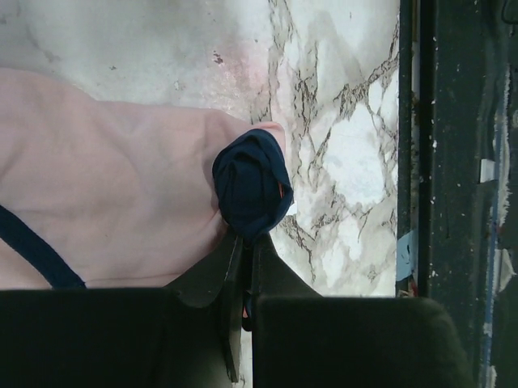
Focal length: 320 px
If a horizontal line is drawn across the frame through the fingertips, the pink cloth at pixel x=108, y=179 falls above it.
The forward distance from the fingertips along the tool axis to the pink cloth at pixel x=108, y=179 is 0.9 centimeters.
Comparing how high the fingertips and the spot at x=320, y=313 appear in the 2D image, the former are higher.
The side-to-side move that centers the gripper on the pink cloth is 5.7 centimeters to the left.
